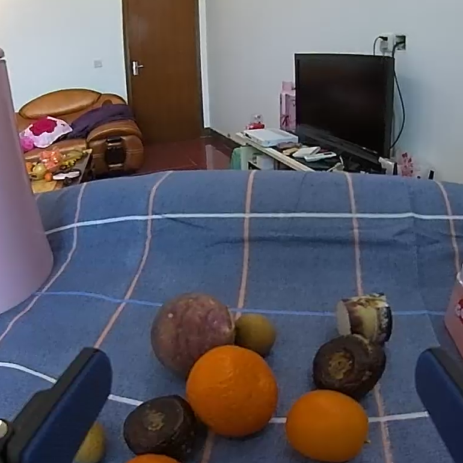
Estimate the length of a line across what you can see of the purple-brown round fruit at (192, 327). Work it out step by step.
Actual size ≈ 4.8 cm
Edge pixels: (155, 354), (224, 305)
Size in pixels = √((224 − 155)² + (354 − 305)²) = 85 px
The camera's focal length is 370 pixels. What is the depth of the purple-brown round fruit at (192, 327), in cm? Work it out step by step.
Distance = focal length × actual size / size in pixels = 370 × 4.8 / 85 = 20.9 cm
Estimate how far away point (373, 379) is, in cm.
18.0
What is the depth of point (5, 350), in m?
0.21
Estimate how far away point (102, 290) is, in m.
0.28
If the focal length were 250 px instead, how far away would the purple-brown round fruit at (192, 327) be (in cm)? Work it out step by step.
Distance = focal length × actual size / size in pixels = 250 × 4.8 / 85 = 14.1 cm
